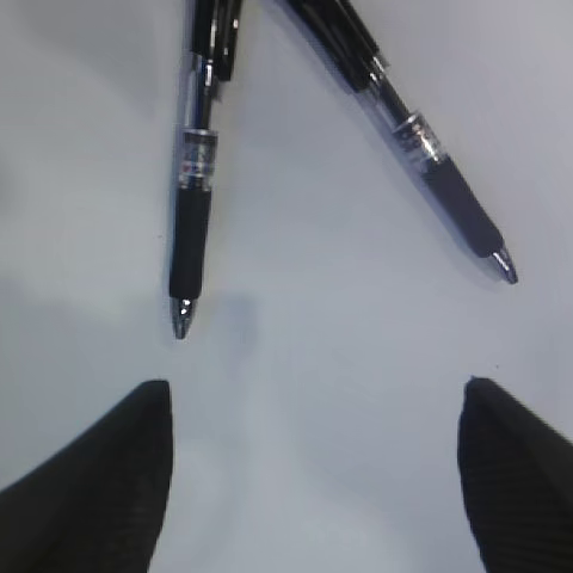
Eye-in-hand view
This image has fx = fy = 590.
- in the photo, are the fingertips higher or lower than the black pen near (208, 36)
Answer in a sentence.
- The fingertips are lower in the photo.
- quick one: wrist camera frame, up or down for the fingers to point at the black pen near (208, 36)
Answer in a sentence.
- As shown by the wrist cam, the gripper reaches the black pen near (208, 36) in aim by moving up.
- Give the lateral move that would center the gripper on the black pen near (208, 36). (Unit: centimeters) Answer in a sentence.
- The lateral move that lines the hand up with the black pen near (208, 36) is 3.3 centimetres to the left.
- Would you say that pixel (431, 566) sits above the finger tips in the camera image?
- No.
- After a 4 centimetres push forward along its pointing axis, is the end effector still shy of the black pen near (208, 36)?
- yes
